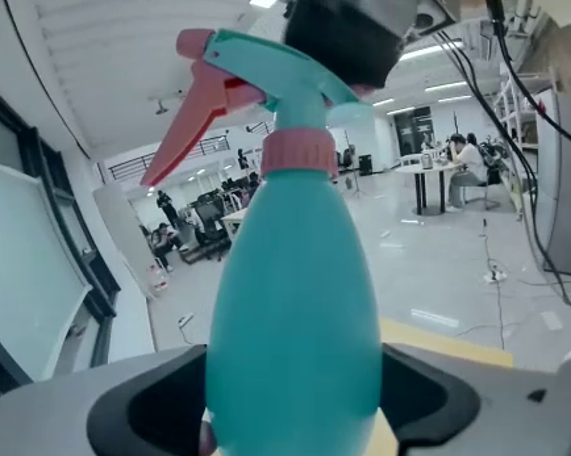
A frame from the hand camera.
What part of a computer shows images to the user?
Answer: The monitor
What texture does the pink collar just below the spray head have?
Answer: It has vertical ridges around it.
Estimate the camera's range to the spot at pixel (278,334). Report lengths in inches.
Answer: From where the picture was taken, the spot at pixel (278,334) is about 2.5 inches away.
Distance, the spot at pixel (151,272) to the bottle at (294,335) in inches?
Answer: The bottle at (294,335) lies at a distance from the spot at pixel (151,272) of about 129.6 inches.
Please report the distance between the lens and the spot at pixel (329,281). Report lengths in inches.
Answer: Seen from the camera, the spot at pixel (329,281) lies at a depth of 2.8 inches.
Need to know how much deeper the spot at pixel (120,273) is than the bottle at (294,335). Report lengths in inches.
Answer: From the camera, the spot at pixel (120,273) is more distant than the bottle at (294,335) by 90.9 inches.
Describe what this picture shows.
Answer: A teal spray bottle with a pink trigger is held between dark gripper fingers in a bright, open office with people and desks in the background.
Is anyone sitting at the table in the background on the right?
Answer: Yes, a person in a light top is sitting there.
